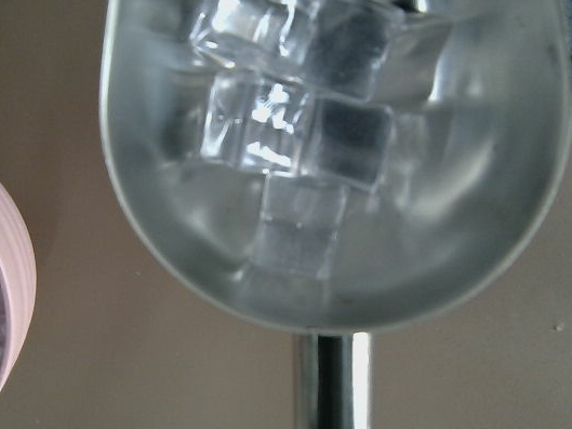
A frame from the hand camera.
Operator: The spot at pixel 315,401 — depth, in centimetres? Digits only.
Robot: 11.3
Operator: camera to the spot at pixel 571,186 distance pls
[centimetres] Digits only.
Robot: 32.4
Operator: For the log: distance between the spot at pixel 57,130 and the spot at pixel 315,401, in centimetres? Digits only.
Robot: 26.7
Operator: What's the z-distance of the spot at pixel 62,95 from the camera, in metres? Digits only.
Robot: 0.307
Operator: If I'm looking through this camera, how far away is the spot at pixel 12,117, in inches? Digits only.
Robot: 12.2
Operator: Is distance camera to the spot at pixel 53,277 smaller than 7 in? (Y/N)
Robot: N
